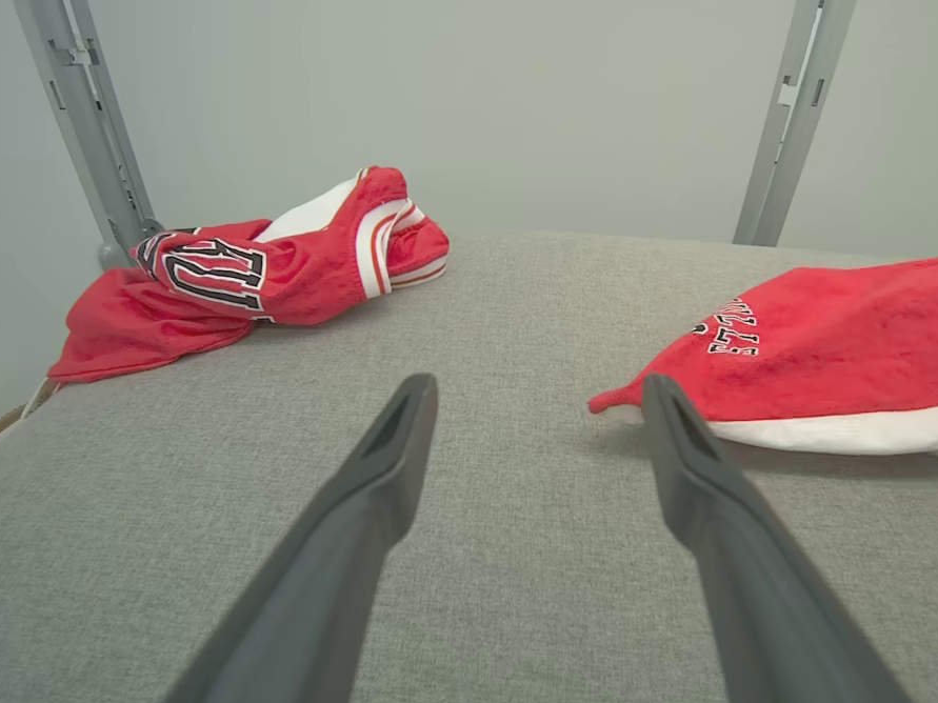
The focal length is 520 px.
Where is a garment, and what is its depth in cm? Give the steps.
Pixel: (296, 266)
Edges: (69, 330), (429, 219)
Size in the image = sqrt((429 - 69)**2 + (330 - 219)**2) = 377 px
Real size ~ 25.4 cm
Distance = focal length * real size / size in the image = 520 * 25.4 / 377 = 35.0 cm
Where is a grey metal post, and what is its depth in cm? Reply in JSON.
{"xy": [90, 151], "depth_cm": 70.6}
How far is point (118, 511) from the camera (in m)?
0.230
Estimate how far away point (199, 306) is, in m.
0.321
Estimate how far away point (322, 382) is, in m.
0.301
